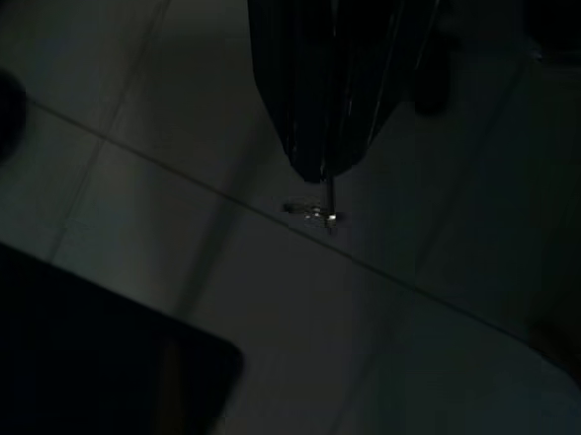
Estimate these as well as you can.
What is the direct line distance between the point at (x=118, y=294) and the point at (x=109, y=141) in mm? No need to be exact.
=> 270 millimeters
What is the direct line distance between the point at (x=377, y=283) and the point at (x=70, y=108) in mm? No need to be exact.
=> 615 millimeters
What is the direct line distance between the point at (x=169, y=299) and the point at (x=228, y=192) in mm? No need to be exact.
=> 224 millimeters
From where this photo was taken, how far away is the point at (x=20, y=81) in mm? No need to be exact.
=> 635 millimeters
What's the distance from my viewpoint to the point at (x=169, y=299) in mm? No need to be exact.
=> 709 millimeters
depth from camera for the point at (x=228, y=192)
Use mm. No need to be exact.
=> 682 millimeters
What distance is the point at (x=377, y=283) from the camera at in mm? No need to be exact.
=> 730 millimeters
